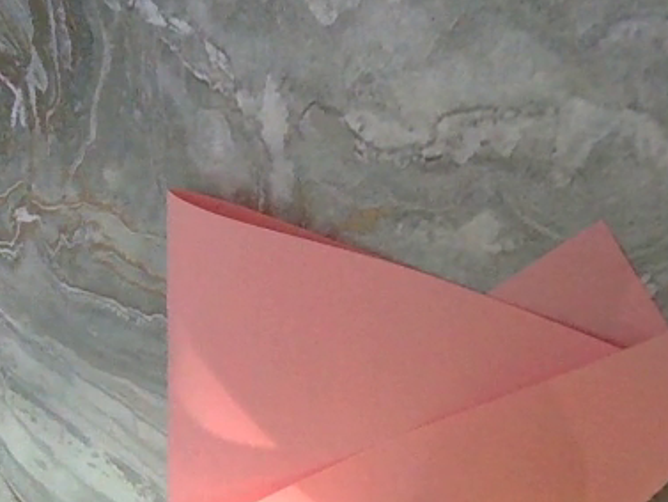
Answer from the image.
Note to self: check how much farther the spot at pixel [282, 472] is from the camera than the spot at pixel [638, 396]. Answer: ~4.0 cm
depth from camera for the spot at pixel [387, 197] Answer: ~8.6 cm
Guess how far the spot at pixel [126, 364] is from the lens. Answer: ~13.9 cm
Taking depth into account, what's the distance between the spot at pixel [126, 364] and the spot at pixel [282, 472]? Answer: ~4.8 cm
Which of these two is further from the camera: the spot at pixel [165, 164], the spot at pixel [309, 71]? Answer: the spot at pixel [165, 164]
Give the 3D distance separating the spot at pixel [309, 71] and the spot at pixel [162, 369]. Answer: ~6.5 cm
